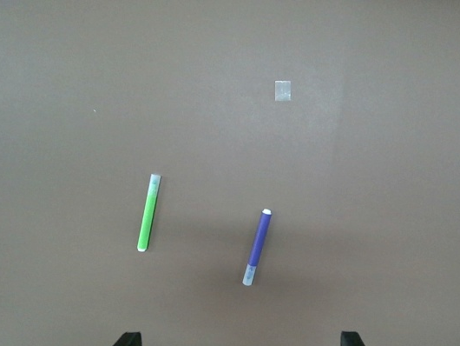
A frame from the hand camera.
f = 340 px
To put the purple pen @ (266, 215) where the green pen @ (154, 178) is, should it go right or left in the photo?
Left

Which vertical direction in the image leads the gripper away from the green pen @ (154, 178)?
Down

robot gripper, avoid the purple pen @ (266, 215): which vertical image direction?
Down

